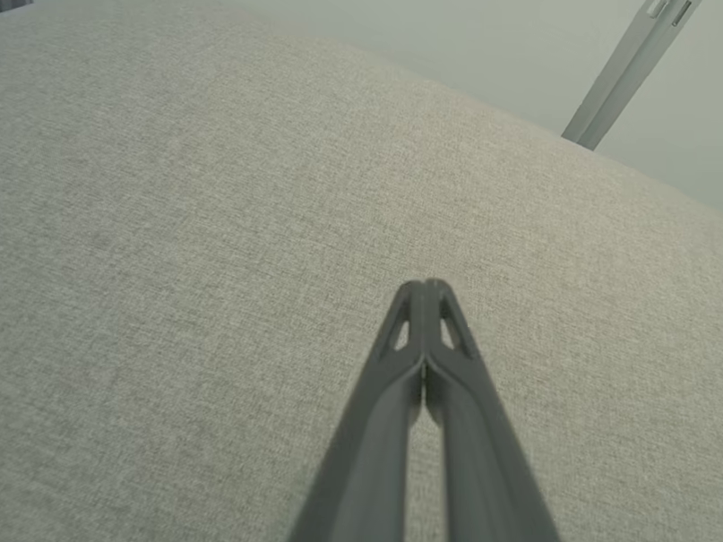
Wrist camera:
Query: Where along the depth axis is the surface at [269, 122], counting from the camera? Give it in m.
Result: ~0.268 m.
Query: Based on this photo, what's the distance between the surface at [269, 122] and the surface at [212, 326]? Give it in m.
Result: ~0.144 m.
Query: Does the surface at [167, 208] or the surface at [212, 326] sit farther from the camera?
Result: The surface at [167, 208].
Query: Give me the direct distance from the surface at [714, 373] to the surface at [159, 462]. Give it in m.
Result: ~0.268 m.
